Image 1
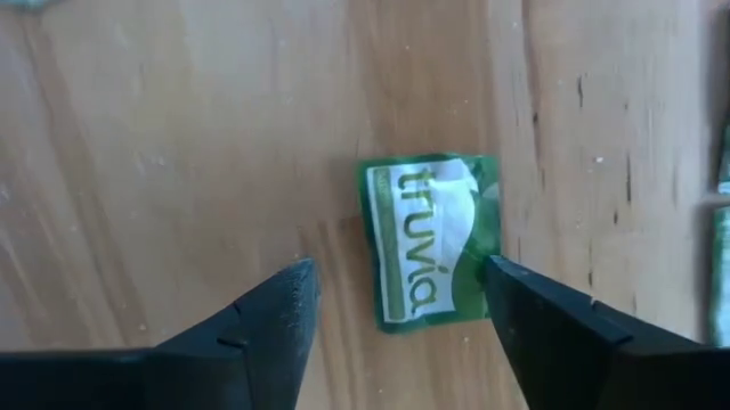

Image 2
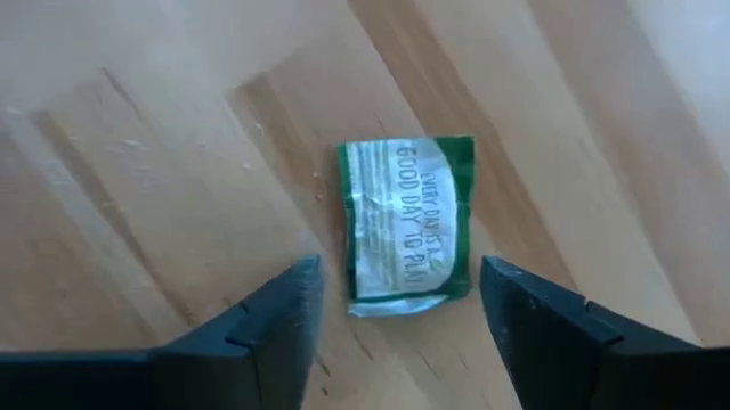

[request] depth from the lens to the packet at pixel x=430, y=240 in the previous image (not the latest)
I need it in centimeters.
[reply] The packet at pixel x=430, y=240 in the previous image (not the latest) sits about 10.0 centimeters away.
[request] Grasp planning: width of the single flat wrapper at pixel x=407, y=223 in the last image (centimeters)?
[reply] Approximately 3.6 centimeters.
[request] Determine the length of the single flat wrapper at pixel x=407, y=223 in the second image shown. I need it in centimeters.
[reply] Estimated 5.2 centimeters.
